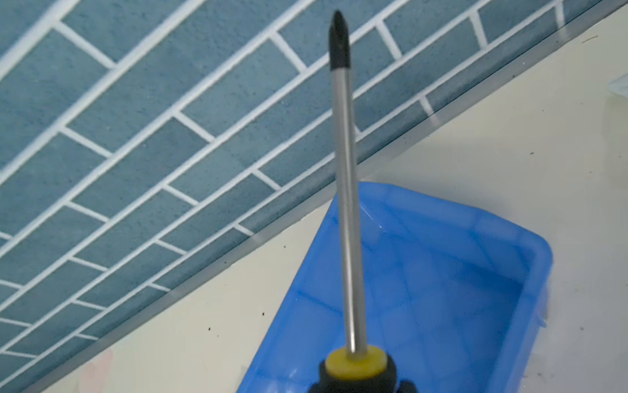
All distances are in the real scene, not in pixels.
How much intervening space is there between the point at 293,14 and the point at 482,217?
0.169 meters

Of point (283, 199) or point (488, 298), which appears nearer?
point (488, 298)

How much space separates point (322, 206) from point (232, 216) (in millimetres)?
92

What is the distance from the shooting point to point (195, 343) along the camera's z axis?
1.214 ft

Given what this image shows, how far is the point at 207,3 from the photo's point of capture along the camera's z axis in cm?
23.6

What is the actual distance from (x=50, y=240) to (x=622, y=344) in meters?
0.427

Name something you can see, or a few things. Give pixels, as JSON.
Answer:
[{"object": "screwdriver", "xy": [350, 210]}]

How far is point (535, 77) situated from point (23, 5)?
13.22 inches

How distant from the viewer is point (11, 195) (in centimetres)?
32.0

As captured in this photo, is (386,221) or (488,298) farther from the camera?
(386,221)

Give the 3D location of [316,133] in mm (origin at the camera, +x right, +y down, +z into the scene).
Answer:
(4, -51, 325)

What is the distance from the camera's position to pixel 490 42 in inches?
11.34

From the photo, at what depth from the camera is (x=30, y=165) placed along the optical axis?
0.303m

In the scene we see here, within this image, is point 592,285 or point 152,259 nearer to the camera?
point 592,285

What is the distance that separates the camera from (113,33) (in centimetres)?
24.2

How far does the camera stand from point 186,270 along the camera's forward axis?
0.423 meters

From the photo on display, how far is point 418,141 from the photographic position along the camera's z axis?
0.323m

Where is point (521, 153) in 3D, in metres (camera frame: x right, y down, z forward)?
(0.147, -0.029, 0.254)
